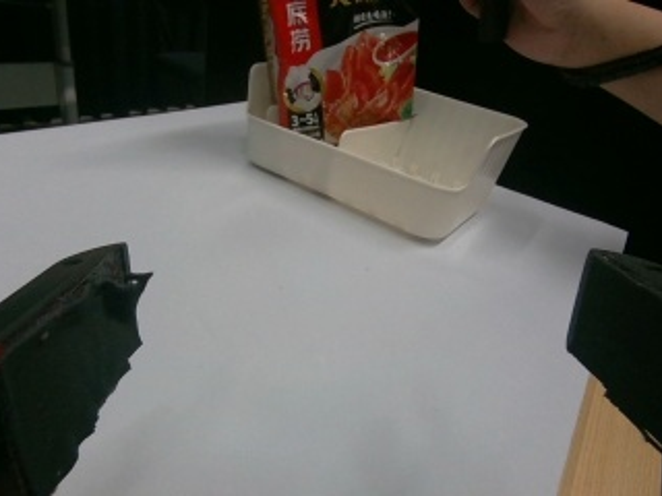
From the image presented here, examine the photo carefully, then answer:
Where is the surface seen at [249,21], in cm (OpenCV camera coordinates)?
(-24.9, -68.9, 134.5)

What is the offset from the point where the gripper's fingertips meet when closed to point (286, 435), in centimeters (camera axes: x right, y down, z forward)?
(-2.4, 7.4, 7.8)

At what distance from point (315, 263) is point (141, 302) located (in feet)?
0.388

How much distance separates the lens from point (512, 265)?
0.367 meters

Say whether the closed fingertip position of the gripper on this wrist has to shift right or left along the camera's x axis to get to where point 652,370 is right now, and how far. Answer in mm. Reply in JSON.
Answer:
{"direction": "right", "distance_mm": 48}

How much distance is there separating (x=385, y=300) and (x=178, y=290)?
129 mm

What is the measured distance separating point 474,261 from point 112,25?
90.25 inches

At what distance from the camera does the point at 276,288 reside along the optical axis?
0.279 m

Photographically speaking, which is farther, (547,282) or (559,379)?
(547,282)

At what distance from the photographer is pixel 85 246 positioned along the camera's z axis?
0.906 feet

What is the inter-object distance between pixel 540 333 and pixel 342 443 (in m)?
0.167

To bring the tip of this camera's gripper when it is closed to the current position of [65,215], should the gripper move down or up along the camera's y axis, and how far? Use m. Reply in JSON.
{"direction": "up", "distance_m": 0.029}

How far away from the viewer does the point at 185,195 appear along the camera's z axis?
0.365 metres

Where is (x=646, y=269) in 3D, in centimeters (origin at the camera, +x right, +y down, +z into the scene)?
(5.7, 0.4, 8.3)

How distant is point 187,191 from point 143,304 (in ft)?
0.501

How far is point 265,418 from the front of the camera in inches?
7.69

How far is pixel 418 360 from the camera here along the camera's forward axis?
0.248m

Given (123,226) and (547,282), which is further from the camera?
(547,282)

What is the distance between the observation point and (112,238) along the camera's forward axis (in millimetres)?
289

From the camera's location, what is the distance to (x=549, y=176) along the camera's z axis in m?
0.559

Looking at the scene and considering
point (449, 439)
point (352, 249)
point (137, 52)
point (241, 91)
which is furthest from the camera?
point (137, 52)

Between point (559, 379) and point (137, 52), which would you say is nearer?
point (559, 379)

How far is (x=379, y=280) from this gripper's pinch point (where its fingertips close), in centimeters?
20.0

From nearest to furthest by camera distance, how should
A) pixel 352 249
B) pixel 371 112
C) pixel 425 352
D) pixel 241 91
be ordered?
pixel 425 352 → pixel 352 249 → pixel 371 112 → pixel 241 91

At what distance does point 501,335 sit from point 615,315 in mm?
211

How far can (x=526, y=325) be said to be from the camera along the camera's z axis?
0.298 meters

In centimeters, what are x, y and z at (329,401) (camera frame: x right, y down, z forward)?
(-0.1, 7.3, 21.1)
